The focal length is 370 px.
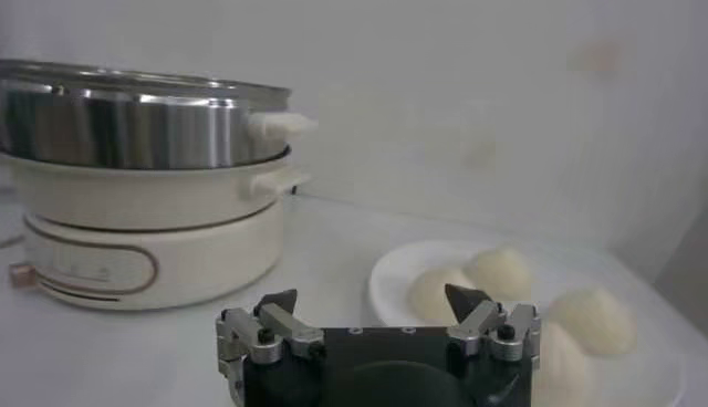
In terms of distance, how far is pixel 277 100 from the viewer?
1.209 feet

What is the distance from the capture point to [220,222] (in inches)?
13.50

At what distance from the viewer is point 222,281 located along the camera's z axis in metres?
0.361

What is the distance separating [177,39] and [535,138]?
0.712 meters

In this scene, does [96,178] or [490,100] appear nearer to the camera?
[96,178]

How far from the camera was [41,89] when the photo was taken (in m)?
0.260

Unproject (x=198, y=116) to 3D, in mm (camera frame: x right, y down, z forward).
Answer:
(-129, -76, 295)

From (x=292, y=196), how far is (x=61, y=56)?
58.2 centimetres

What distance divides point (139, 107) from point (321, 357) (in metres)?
0.238

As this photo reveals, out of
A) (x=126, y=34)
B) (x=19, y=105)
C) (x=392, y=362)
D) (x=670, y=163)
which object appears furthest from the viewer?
(x=126, y=34)

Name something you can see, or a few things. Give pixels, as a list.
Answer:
- plate (387, 282)

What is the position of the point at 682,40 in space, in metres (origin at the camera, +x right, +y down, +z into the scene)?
(0.512, -0.267, 0.569)

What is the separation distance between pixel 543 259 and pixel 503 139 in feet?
0.715

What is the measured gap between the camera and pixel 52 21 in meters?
0.760

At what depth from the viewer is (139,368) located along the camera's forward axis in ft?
0.952

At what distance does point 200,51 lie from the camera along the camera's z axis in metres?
0.721

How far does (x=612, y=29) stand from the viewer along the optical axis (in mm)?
580

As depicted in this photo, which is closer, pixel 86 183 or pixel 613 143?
pixel 86 183
